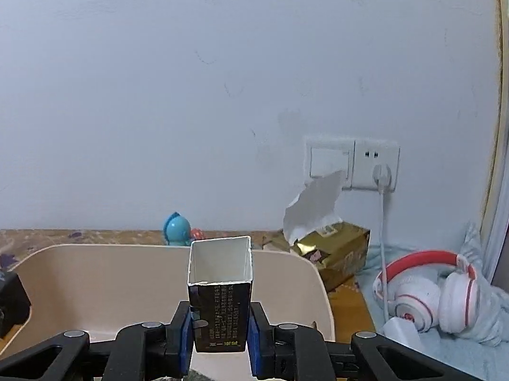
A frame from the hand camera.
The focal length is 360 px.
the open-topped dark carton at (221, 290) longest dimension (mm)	42
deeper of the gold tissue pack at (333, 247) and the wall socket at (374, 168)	wall socket
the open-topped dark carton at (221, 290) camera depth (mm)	115
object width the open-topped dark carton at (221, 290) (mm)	21
